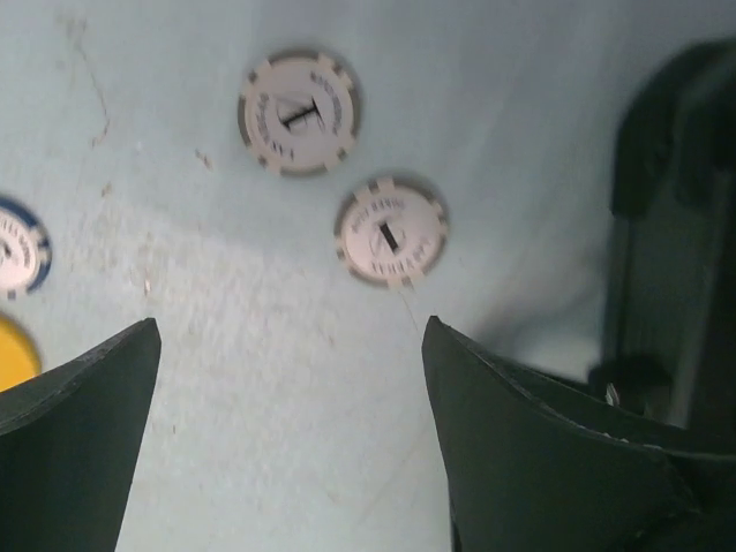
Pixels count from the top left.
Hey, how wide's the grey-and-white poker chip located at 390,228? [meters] The physical width of the grey-and-white poker chip located at 390,228 comes out to 0.040 meters.
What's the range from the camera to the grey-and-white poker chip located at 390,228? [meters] The distance between the lens and the grey-and-white poker chip located at 390,228 is 0.177 meters.
